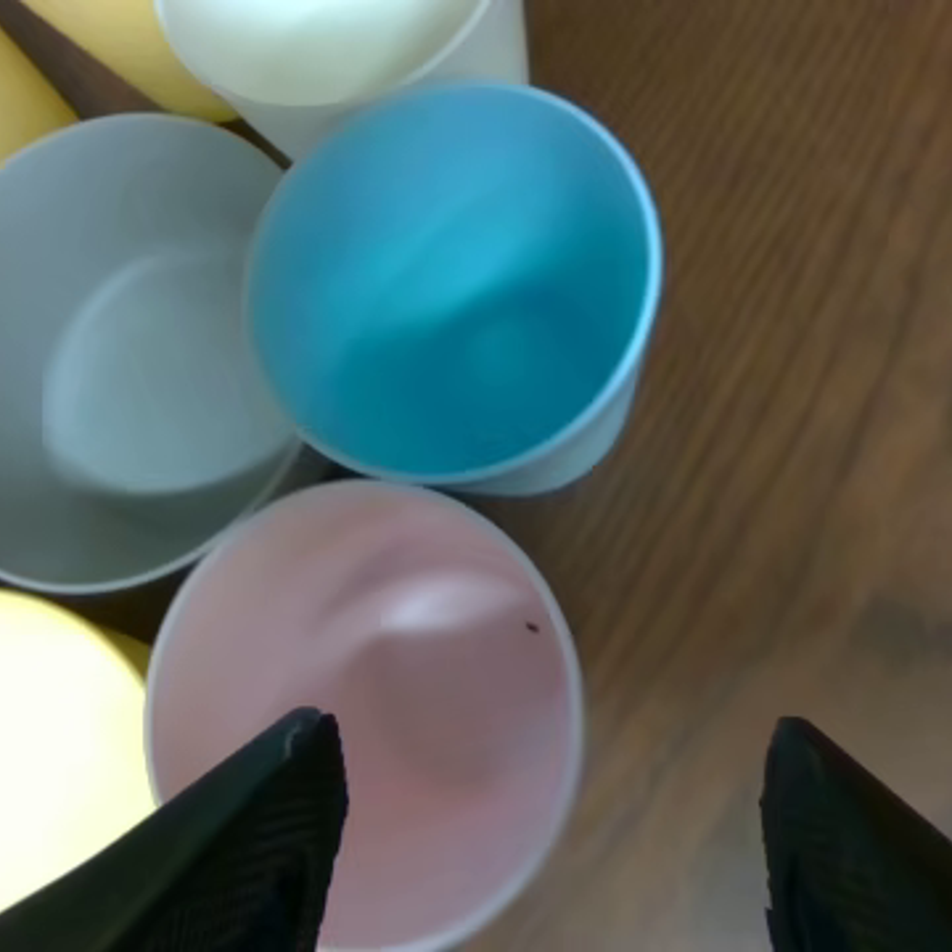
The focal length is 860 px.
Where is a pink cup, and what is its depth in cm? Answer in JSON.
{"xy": [366, 606], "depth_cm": 20.8}
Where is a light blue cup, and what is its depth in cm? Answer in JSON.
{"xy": [453, 292], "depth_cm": 22.0}
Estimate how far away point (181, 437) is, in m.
0.246
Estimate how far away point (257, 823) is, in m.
0.071
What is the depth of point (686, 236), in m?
0.233
